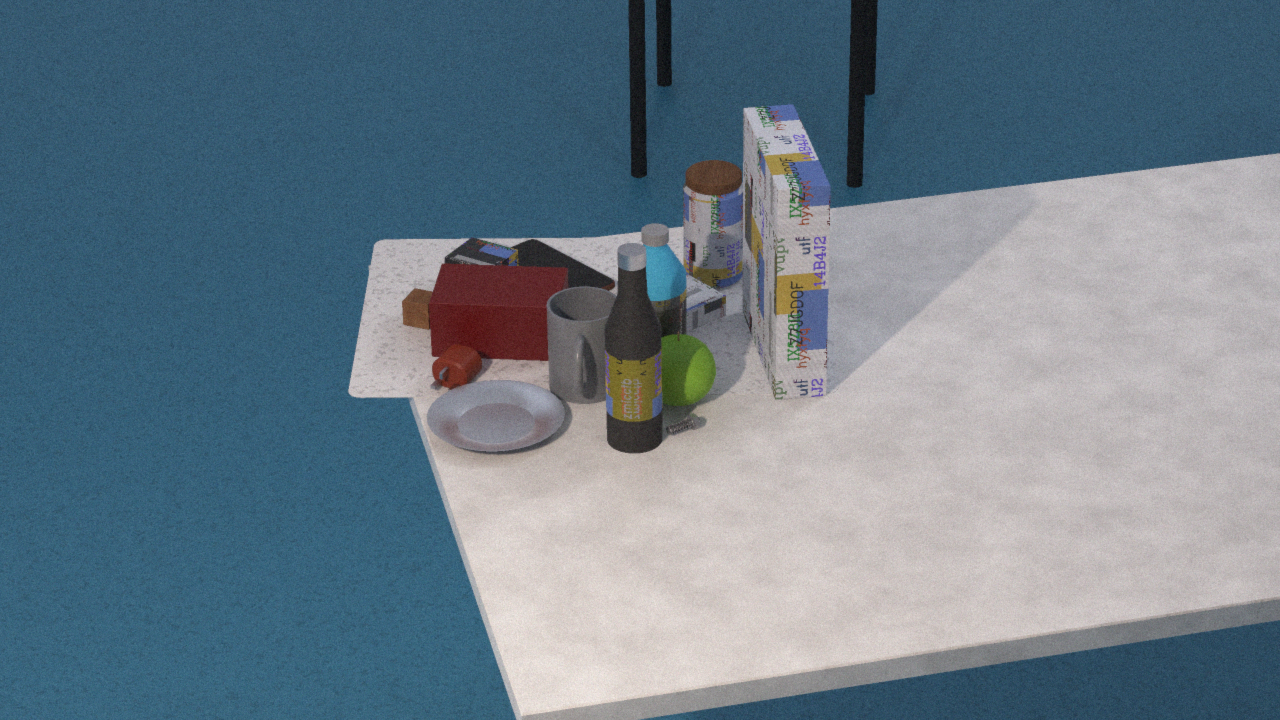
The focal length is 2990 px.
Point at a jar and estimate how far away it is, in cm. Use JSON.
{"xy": [713, 223], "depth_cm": 346.3}
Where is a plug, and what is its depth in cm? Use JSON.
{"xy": [456, 367], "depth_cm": 330.1}
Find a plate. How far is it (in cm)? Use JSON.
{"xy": [495, 415], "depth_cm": 326.3}
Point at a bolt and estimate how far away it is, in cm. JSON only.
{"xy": [684, 424], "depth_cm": 323.1}
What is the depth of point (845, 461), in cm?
318.2
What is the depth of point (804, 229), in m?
3.189
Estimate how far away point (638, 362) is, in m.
3.145
